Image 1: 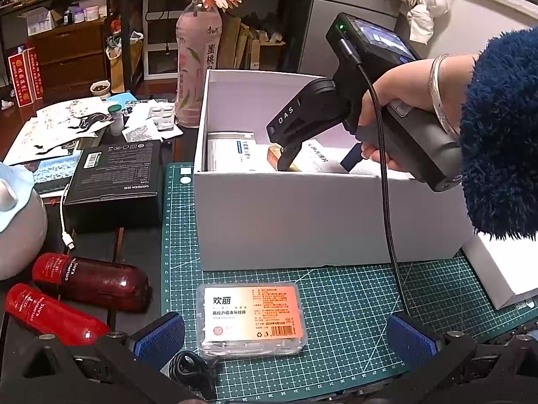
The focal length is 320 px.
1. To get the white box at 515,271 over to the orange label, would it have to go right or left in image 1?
left
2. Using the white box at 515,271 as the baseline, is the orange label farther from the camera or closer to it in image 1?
closer
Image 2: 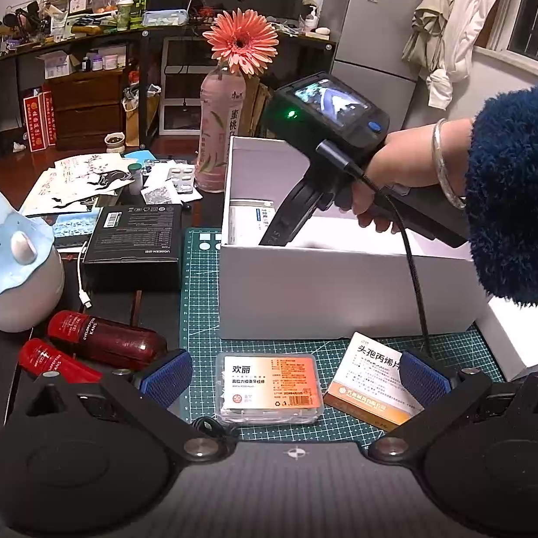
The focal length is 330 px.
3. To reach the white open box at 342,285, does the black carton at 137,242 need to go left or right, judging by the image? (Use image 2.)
right
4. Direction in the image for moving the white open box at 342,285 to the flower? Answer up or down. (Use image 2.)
up
